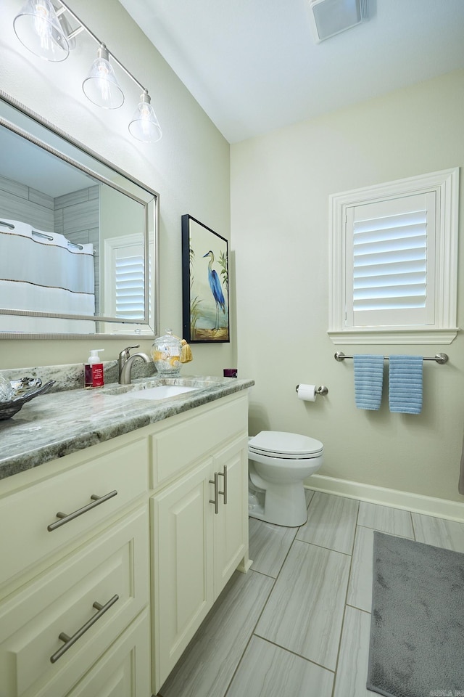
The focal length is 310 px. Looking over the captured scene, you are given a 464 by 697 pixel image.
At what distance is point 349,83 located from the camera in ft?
6.20

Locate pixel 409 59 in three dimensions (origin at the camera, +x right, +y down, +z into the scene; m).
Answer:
(0.99, -1.61, 1.73)

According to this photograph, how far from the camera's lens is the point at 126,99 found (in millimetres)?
1457

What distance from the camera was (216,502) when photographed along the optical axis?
3.66ft

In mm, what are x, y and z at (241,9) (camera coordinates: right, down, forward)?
(43, -1604, 1477)

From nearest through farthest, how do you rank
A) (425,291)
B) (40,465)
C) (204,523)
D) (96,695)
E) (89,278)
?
(40,465), (96,695), (204,523), (89,278), (425,291)

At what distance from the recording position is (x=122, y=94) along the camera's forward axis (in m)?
1.26

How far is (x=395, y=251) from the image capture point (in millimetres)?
1955

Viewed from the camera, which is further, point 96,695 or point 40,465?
point 96,695

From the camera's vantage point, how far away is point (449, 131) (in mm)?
1829

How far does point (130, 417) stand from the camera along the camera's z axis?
0.76 meters

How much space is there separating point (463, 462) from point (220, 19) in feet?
8.60

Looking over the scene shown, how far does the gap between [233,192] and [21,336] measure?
2004 millimetres

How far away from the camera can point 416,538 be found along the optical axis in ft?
5.57

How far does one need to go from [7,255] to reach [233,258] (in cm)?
171

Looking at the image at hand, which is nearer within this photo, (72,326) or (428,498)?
(72,326)

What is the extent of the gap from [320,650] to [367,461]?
1.20 metres

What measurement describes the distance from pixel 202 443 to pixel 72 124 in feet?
4.28

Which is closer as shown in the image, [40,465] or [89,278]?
[40,465]

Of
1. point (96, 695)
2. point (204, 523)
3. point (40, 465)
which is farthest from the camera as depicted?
point (204, 523)

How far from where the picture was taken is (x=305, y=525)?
1819mm

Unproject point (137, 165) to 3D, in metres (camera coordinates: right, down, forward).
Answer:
(-0.46, -0.89, 1.53)

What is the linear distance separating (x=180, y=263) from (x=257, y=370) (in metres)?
1.01
